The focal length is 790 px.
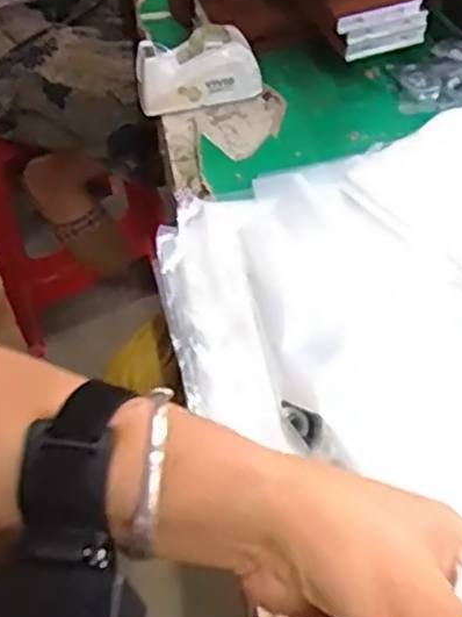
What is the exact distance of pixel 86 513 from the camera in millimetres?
317

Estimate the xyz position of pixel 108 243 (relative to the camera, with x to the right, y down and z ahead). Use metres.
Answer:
(-0.211, -0.112, 1.348)

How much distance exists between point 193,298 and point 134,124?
0.563m

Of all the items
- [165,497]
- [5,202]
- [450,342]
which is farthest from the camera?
[5,202]

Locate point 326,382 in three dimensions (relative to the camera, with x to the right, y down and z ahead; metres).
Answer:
(0.056, 0.043, 0.480)

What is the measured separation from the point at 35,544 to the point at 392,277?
12.42 inches

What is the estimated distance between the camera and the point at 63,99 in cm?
104.5

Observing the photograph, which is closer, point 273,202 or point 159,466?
point 159,466

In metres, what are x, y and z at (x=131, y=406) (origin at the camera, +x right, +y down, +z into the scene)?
(-0.041, 0.039, 0.329)

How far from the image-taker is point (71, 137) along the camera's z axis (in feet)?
3.657

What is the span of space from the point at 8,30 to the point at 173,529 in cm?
92.7

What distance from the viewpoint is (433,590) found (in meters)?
0.300

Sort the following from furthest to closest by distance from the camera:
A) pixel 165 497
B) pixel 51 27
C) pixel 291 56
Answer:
pixel 51 27 → pixel 291 56 → pixel 165 497

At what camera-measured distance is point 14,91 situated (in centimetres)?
105.2

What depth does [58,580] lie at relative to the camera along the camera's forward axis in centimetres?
31.8

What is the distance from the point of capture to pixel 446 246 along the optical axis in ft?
1.852

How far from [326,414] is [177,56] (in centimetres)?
41.6

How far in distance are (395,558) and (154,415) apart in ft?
0.345

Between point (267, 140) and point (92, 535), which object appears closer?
point (92, 535)

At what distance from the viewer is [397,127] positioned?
71.4cm

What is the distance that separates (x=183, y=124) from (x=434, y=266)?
0.294 meters

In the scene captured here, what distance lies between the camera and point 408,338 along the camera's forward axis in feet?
1.659

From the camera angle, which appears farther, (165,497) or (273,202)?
(273,202)
